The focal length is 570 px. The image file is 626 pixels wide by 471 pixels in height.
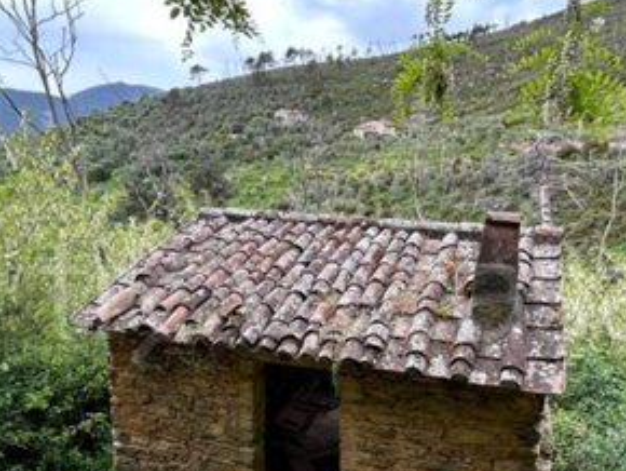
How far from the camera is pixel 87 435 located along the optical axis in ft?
26.4

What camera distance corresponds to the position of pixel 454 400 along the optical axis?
13.9ft

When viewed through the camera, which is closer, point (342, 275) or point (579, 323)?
point (342, 275)

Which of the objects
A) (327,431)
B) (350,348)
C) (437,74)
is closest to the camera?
(437,74)

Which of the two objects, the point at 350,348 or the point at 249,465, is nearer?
the point at 350,348

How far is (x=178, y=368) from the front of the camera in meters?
5.17

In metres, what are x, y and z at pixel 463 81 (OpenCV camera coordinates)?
(0.60, -0.59, 2.29)

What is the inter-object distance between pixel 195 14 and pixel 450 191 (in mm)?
28041

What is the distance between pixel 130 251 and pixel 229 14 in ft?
36.2

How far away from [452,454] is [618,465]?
303cm

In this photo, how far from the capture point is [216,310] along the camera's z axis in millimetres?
4901

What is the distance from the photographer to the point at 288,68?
164 ft

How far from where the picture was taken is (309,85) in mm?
42738

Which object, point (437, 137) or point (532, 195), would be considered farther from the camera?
point (437, 137)

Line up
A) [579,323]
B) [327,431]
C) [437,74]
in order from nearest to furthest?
[437,74] < [327,431] < [579,323]

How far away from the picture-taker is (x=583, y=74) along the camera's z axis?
6.11 ft

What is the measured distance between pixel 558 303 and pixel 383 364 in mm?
1531

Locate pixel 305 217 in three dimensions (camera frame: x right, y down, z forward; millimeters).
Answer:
(-63, -177, 6470)

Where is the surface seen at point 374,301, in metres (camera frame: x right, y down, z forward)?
(0.53, 0.56, 4.74)

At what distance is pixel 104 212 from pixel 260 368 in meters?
7.04

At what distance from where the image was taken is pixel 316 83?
41006 mm

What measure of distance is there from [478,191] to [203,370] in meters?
24.6

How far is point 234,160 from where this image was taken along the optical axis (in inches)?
1389
